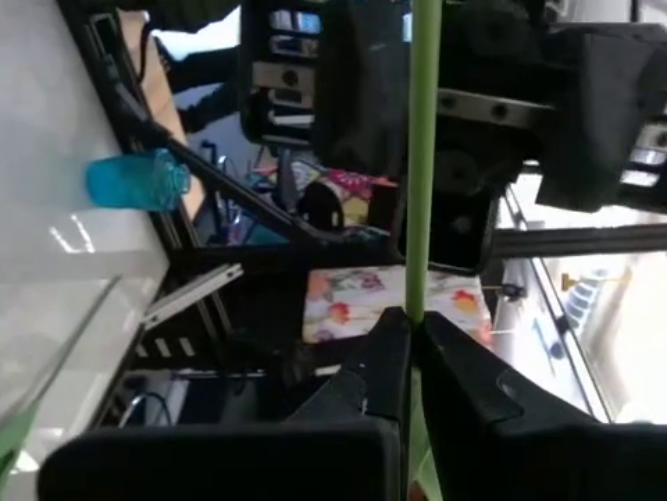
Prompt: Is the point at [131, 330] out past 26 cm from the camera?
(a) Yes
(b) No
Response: (a) Yes

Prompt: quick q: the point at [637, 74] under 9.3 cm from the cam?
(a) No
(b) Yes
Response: (a) No

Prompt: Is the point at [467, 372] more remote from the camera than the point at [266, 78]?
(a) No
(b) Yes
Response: (a) No

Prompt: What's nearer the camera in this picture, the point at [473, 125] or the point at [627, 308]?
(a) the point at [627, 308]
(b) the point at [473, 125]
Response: (b) the point at [473, 125]

